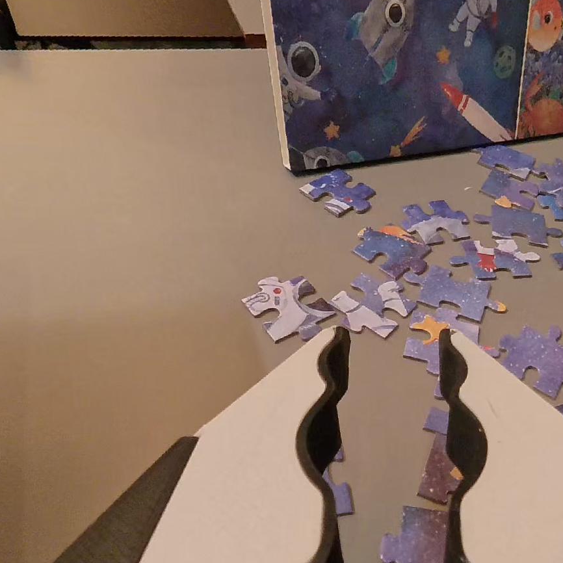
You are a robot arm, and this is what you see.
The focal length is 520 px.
What is the depth separation between pixel x=130, y=508 and pixel x=233, y=365, the farther of the two? ~0.131 m
What depth would a depth sensor at the camera report for pixel x=526, y=238? ~0.271 m
Would you say pixel x=424, y=163 sits under 0.2 m away from the camera? No
